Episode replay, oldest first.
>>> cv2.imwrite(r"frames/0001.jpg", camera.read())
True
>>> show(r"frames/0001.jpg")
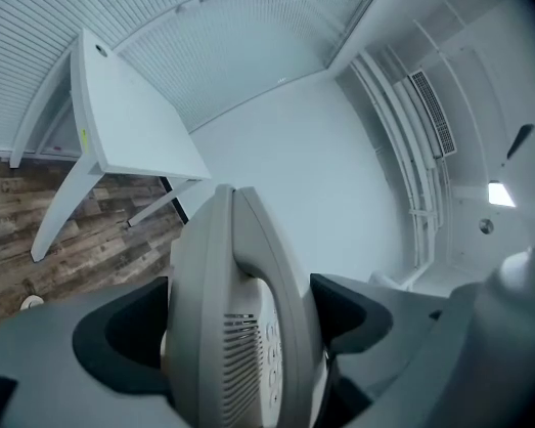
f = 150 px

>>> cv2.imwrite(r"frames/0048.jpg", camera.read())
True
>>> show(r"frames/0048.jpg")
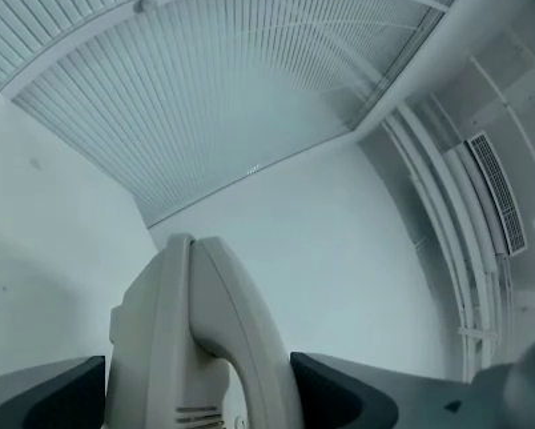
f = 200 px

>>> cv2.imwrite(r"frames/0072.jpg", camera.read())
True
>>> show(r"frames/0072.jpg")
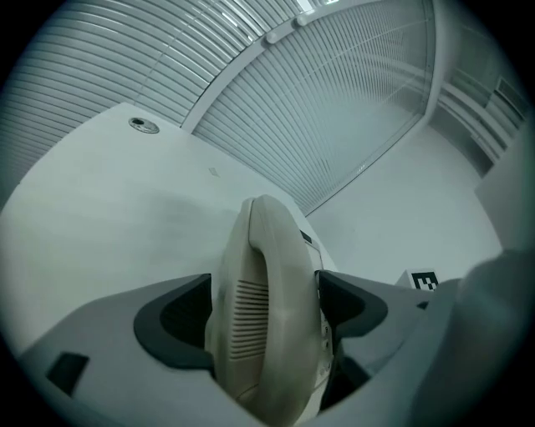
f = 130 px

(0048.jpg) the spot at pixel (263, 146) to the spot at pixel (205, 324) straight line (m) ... 1.17
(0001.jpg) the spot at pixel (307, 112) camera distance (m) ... 1.47
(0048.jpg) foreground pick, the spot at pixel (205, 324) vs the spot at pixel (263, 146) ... spot at pixel (205, 324)
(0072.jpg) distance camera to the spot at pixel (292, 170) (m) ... 0.63
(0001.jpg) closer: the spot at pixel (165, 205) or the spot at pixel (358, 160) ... spot at pixel (165, 205)
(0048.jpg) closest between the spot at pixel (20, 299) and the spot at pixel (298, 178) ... spot at pixel (20, 299)
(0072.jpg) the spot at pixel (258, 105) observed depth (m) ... 0.32
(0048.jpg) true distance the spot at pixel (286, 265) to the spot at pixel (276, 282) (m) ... 0.13
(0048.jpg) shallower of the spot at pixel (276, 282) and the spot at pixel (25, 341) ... spot at pixel (25, 341)
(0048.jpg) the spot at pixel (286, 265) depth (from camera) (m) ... 1.38
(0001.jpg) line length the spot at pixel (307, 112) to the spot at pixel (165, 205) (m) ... 1.88
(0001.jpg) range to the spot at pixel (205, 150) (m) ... 1.40
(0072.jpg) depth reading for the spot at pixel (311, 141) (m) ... 0.51
